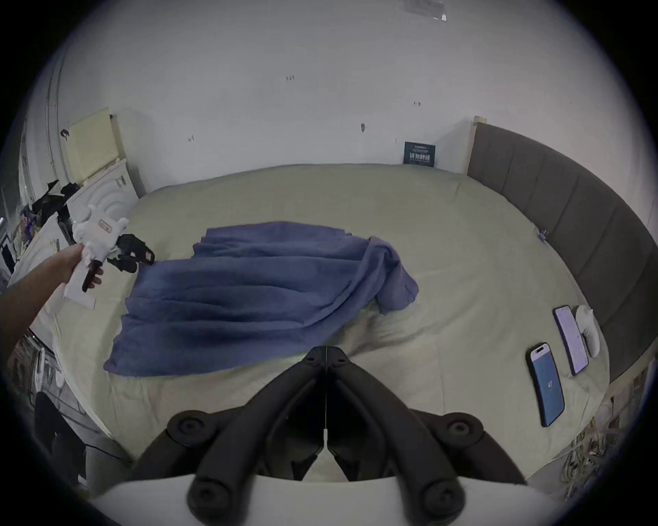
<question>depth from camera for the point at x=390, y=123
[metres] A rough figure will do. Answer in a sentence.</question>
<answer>From where the picture was taken, the point at x=390, y=123 is about 0.76 metres away.</answer>
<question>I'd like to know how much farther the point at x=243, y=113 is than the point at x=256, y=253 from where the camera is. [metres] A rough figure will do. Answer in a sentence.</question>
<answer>The camera's distance to the point at x=243, y=113 is greater than its distance to the point at x=256, y=253 by 0.39 metres.</answer>
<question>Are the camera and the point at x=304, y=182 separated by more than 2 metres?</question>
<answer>No</answer>
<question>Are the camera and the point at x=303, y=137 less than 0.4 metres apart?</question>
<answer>No</answer>
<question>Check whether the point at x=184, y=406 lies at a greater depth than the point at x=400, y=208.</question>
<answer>No</answer>
